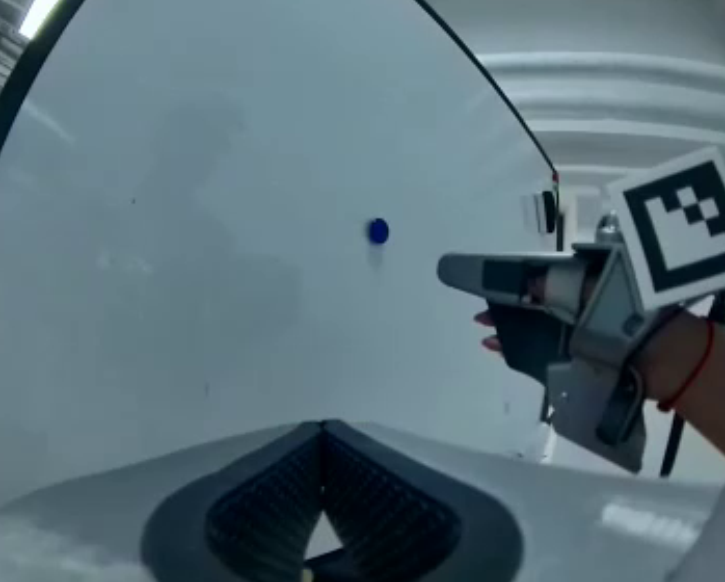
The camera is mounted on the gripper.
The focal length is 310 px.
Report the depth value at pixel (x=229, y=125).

23.7cm

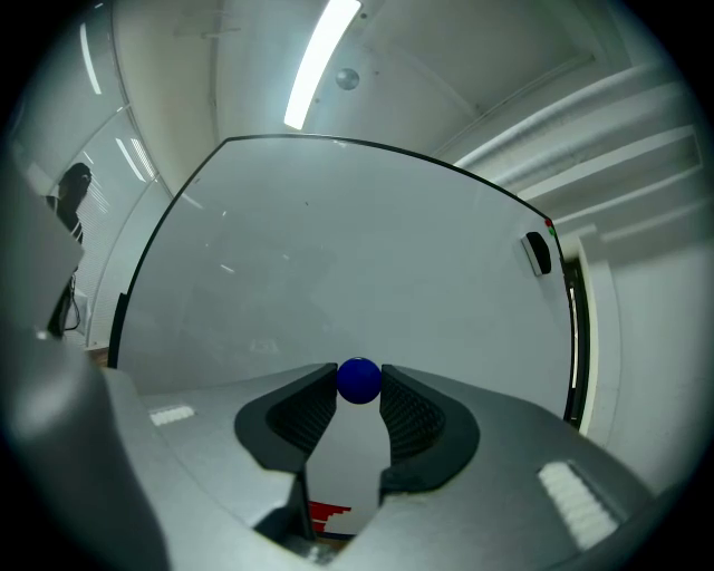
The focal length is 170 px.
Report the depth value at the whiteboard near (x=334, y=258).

28.7cm

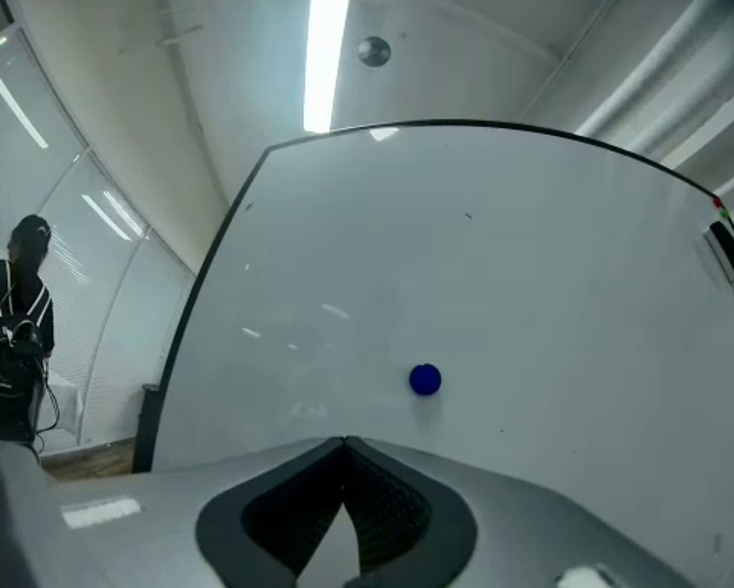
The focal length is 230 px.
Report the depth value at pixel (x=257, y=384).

24.0cm

